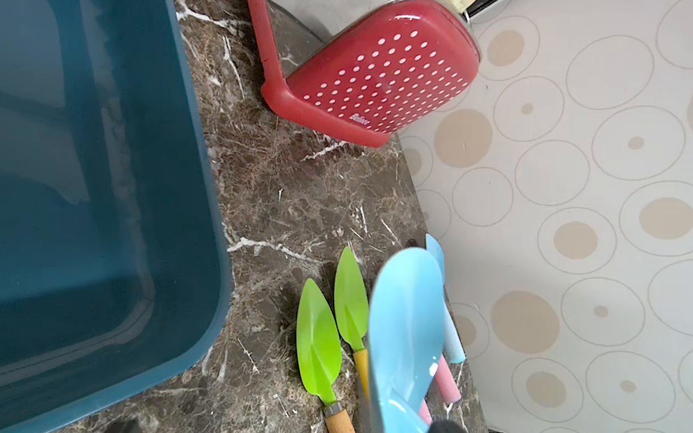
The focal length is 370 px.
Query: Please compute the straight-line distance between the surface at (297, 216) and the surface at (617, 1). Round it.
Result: approx 62 cm
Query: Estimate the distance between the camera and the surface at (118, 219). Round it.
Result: Depth: 23 cm.
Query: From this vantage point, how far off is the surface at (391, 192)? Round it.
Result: Approximately 65 cm.
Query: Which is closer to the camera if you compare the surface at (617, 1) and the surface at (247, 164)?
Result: Looks like the surface at (247, 164).
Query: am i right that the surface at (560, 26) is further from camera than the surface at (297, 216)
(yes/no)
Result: yes
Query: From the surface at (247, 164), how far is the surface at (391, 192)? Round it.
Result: ~33 cm
